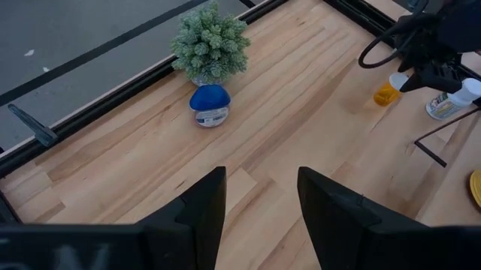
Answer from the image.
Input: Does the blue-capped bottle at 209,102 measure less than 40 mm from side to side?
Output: No
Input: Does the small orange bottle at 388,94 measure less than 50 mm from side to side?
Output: Yes
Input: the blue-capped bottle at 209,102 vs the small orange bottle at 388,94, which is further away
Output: small orange bottle
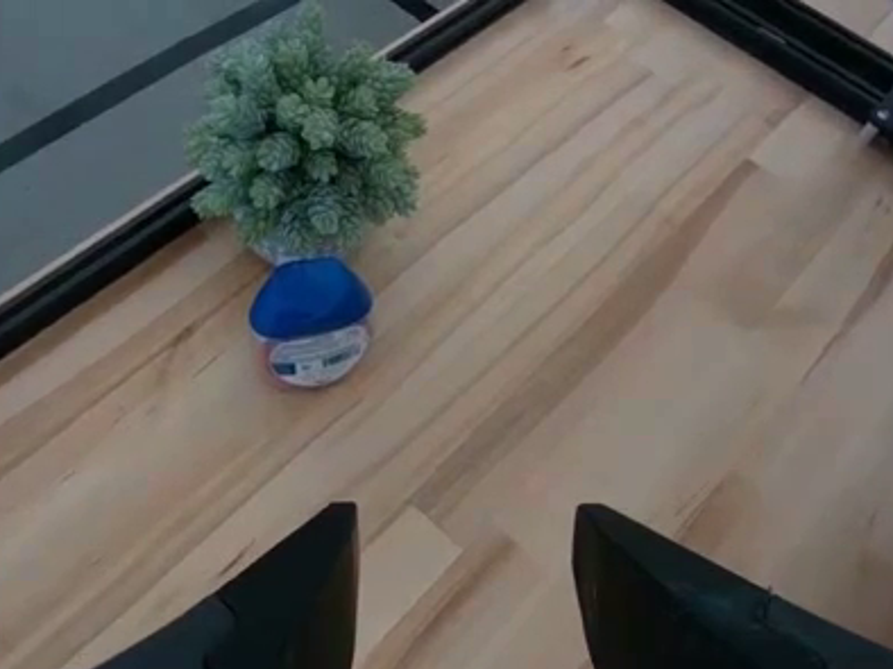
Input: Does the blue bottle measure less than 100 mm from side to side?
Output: Yes
